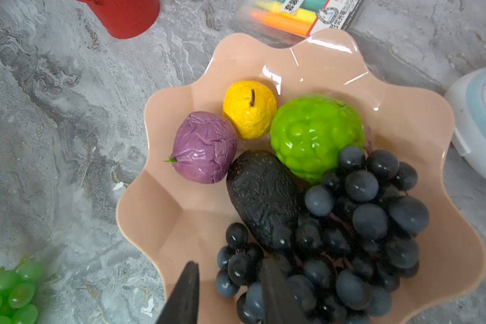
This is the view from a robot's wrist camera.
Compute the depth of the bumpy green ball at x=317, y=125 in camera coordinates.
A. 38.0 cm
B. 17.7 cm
B.
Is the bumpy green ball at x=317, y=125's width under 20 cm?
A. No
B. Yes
B.
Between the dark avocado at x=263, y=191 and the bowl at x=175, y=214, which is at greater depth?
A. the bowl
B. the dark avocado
A.
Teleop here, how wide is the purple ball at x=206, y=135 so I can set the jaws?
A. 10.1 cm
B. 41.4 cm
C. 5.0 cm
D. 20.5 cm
C.
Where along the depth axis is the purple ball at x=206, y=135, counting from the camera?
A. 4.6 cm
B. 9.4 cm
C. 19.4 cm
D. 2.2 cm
C.
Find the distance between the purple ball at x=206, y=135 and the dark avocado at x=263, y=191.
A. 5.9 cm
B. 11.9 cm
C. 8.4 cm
A.
